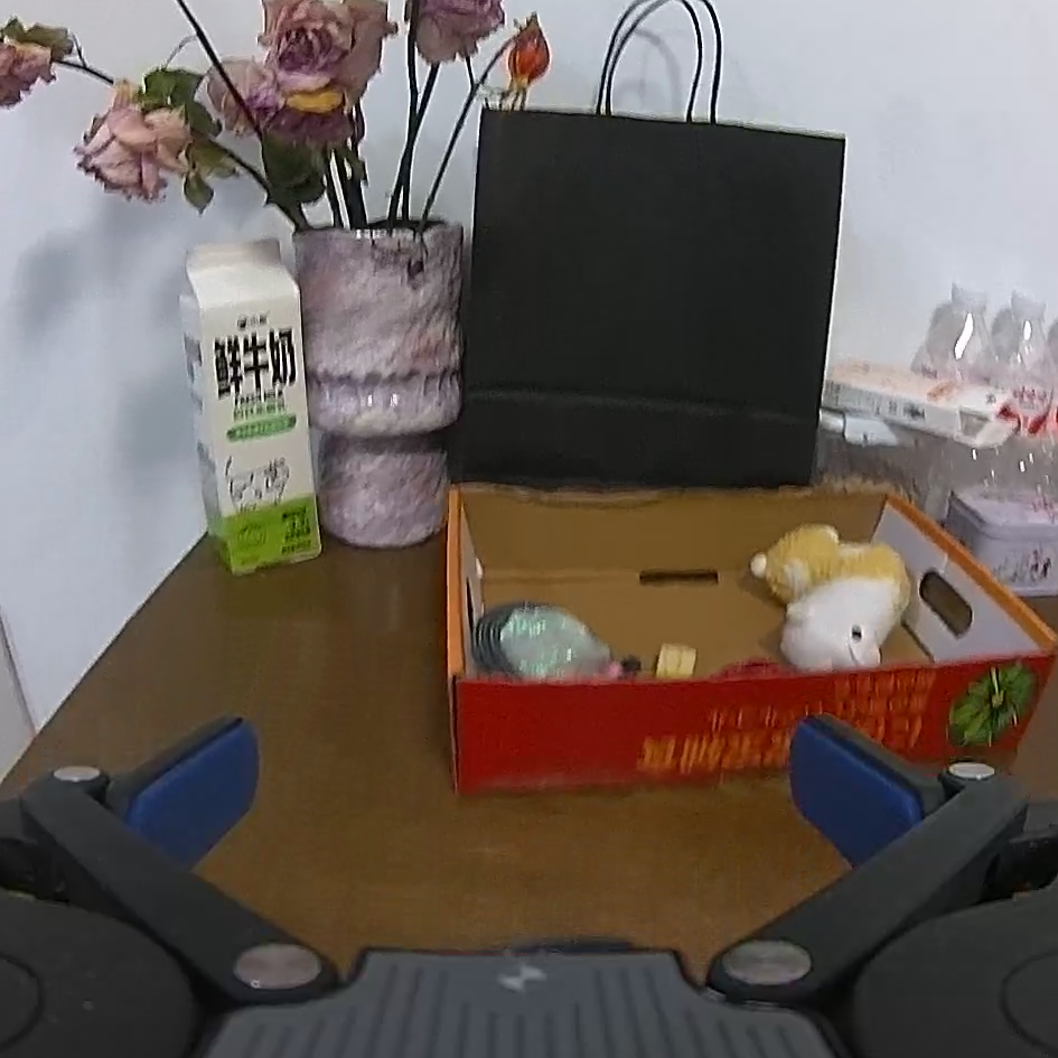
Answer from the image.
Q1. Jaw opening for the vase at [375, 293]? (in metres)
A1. The true width of the vase at [375, 293] is 0.110 m.

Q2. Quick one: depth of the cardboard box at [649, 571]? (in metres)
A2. From where the picture was taken, the cardboard box at [649, 571] is about 0.597 m away.

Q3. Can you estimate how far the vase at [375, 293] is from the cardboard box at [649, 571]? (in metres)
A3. The real-world distance between the cardboard box at [649, 571] and the vase at [375, 293] is approximately 0.275 m.

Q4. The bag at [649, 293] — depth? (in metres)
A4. Looking through the camera, the bag at [649, 293] is about 0.551 m away.

